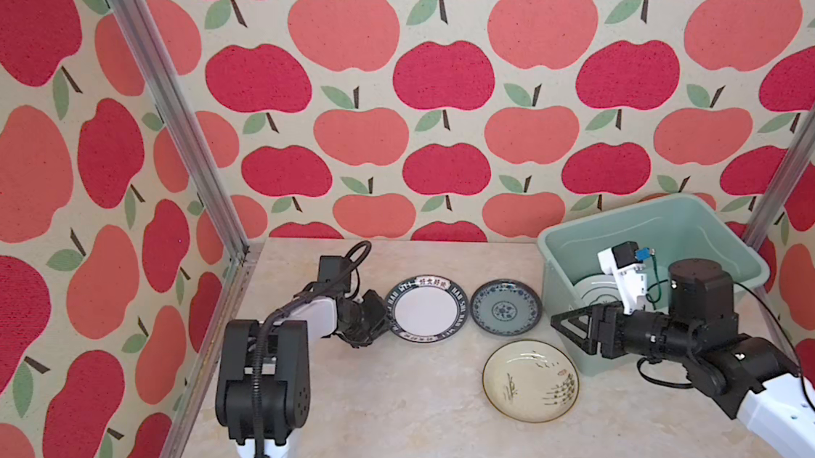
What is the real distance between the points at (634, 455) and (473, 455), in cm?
28.0
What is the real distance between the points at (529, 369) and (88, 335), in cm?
72.4
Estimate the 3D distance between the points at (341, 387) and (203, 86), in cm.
60.9
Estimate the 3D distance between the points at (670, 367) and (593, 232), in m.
0.30
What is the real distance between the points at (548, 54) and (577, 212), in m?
0.36
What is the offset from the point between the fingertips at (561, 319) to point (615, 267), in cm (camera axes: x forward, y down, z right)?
-7.0, -7.0, 5.6
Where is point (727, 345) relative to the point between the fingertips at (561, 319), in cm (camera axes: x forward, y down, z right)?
-15.3, 2.2, 15.9
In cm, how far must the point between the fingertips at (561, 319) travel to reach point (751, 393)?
27.6
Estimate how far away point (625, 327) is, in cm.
66.9
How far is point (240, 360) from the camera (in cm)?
61.2
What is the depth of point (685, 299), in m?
0.60
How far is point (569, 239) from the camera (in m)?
1.02
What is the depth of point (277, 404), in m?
0.60
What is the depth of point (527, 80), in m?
0.98
